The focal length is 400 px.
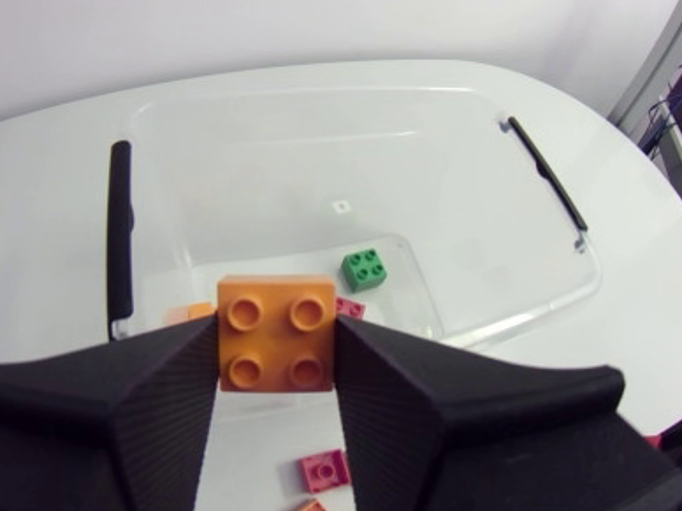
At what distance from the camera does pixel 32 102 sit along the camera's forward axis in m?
0.400

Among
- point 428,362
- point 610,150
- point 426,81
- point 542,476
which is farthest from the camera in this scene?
point 610,150

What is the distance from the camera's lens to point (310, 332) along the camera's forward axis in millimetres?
104

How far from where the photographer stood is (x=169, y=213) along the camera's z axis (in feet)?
0.927

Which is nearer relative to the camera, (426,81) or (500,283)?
(500,283)

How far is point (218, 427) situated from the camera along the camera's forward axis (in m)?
0.290

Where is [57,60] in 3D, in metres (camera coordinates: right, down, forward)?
(-0.360, -0.250, 0.372)

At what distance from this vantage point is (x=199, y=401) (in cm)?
8.1

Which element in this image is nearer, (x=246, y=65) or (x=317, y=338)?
(x=317, y=338)

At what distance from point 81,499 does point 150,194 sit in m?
0.219

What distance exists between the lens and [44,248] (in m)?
0.320

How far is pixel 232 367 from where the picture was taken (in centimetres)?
9.9

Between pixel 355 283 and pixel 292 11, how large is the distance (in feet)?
1.278

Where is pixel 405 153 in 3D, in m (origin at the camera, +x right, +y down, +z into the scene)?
(0.058, -0.088, 0.340)

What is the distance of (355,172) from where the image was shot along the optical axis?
1.096ft

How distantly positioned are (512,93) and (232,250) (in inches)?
23.55

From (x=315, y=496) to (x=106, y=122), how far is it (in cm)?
47.7

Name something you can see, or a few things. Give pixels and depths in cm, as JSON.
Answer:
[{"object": "orange brick", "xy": [276, 322], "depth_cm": 10.2}]
